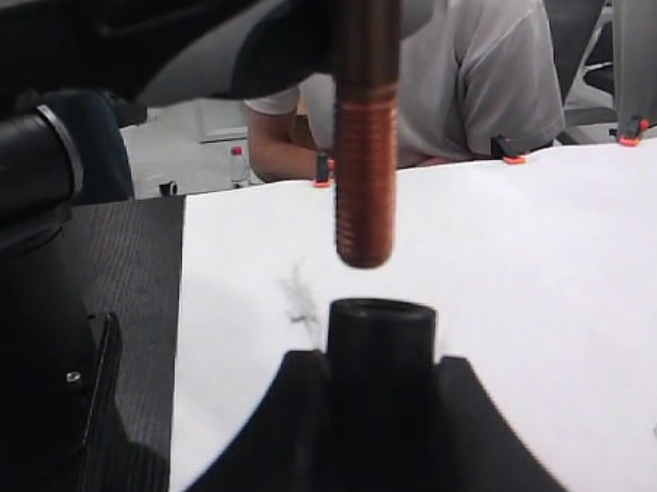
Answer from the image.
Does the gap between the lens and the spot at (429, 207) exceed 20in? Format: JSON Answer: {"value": true}
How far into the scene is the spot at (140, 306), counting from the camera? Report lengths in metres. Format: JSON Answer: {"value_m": 0.529}
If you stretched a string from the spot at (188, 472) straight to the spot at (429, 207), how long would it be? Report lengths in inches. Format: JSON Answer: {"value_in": 13.3}
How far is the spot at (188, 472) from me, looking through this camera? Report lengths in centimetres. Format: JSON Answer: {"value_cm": 38.0}
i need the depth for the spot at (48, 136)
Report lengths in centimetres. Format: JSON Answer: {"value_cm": 38.6}
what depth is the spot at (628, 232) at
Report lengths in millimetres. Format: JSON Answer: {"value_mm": 560}
